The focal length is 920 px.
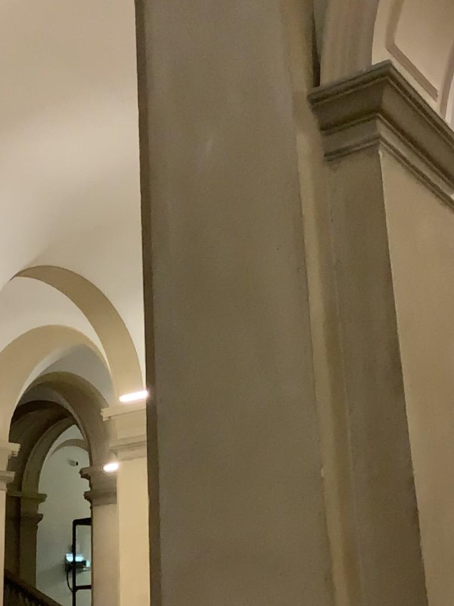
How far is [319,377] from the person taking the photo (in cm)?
245

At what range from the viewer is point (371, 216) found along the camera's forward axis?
266cm

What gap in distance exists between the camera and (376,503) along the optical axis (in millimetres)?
2452

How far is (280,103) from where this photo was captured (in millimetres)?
2770

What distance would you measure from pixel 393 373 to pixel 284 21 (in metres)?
1.14

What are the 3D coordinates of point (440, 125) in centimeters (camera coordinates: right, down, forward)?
(73, -61, 319)

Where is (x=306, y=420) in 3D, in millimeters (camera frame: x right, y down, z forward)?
(211, 312, 2433)

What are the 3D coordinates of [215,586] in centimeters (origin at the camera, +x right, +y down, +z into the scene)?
(-3, 76, 246)

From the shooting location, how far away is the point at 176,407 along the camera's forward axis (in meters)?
2.69

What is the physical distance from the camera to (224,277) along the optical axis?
8.85 feet

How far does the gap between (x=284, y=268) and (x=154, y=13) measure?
1.12m

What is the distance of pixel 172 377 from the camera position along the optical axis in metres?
2.73

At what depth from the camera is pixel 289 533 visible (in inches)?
93.5

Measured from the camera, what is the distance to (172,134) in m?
2.96
